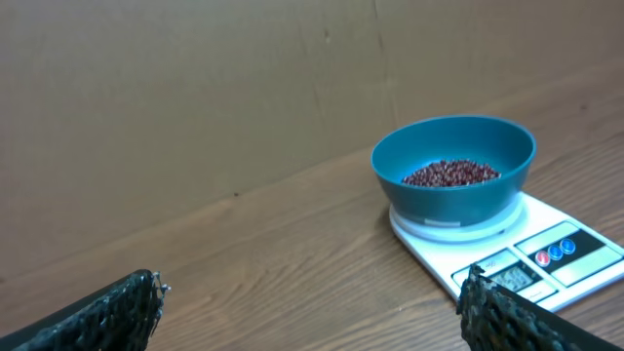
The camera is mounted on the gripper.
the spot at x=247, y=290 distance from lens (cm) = 38.7
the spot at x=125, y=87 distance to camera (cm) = 50.7
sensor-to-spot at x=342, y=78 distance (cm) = 59.0
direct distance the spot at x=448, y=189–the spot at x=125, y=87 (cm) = 50.5
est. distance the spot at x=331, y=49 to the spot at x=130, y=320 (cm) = 55.6
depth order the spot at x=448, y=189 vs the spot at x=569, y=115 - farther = spot at x=569, y=115
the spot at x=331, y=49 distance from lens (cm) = 56.4
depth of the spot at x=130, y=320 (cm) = 8.2
